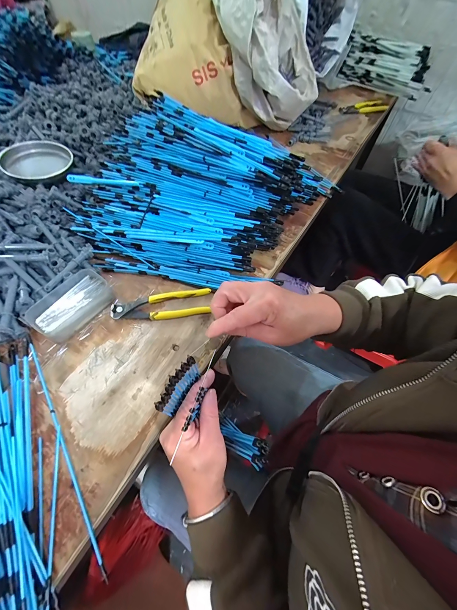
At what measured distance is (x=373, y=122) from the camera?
791mm

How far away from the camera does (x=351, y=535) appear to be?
0.153 meters

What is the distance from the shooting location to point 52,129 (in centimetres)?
56.6

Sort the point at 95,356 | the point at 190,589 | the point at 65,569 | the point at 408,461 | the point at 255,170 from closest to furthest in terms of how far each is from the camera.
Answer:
the point at 408,461 < the point at 190,589 < the point at 65,569 < the point at 95,356 < the point at 255,170

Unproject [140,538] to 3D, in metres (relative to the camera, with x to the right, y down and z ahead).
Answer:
(-0.209, 0.554, 0.573)

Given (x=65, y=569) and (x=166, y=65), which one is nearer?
(x=65, y=569)

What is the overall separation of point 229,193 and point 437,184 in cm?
45.3

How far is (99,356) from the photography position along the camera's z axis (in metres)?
0.370

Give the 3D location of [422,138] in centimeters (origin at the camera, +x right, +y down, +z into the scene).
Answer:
(71.7, -61.7, 89.2)

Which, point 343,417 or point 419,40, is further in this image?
point 419,40

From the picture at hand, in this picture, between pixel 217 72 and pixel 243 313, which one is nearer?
pixel 243 313

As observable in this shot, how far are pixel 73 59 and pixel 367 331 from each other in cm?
118.3

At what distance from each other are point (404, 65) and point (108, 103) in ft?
3.326

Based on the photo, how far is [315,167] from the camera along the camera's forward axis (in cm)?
65.5

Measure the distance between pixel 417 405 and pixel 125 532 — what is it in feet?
1.959

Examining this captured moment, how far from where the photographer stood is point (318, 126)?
0.745m

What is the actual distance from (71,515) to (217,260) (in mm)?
395

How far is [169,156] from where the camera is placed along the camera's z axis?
1.526 ft

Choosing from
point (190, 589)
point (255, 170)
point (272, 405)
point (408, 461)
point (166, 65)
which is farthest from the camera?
point (166, 65)

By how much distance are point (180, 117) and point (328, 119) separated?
55.1 cm

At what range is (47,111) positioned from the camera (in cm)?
58.3

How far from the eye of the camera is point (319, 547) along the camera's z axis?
182mm

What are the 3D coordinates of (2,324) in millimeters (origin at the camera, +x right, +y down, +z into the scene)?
(-337, 29, 359)
